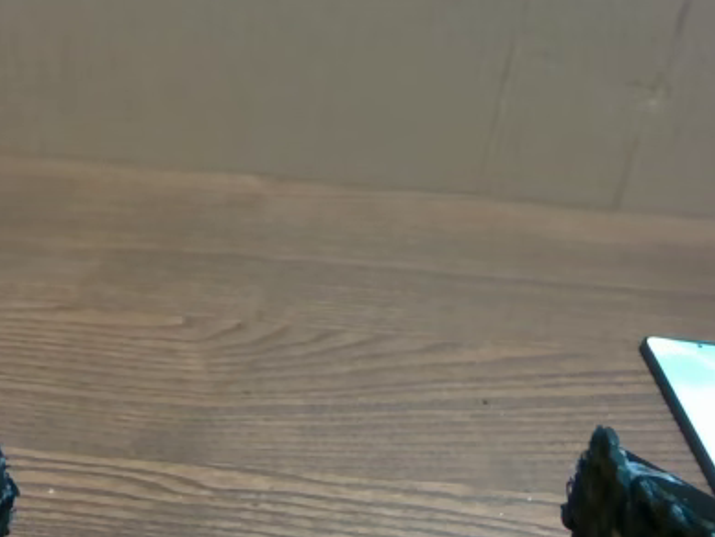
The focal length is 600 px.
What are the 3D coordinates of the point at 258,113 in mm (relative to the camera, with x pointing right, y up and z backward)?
(-101, 157, -594)

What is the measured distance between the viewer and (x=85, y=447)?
11.73 inches

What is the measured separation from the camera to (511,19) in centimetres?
55.9

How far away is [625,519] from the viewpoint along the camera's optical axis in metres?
0.09

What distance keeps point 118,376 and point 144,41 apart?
0.36 metres

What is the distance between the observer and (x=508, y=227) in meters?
0.58

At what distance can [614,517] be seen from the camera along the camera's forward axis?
92 mm

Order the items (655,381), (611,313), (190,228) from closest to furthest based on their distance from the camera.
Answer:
(655,381) → (611,313) → (190,228)

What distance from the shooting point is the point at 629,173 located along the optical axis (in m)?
0.64

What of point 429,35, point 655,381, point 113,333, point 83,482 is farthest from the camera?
point 429,35

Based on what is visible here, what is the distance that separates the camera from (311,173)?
0.63 metres

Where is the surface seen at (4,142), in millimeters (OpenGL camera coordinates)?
(-377, 135, -600)

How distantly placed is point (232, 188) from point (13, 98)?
9.70 inches

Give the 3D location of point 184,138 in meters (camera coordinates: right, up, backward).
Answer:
(-0.180, 0.135, -0.605)

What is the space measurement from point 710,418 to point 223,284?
324 millimetres

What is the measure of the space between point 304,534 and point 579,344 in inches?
9.76

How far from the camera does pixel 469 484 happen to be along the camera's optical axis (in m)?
0.31

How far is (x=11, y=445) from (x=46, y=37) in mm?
426

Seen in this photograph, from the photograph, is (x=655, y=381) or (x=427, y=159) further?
(x=427, y=159)

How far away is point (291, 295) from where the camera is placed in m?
0.44

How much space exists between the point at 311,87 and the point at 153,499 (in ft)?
1.39

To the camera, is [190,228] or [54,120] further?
[54,120]

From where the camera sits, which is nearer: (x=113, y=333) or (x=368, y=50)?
(x=113, y=333)
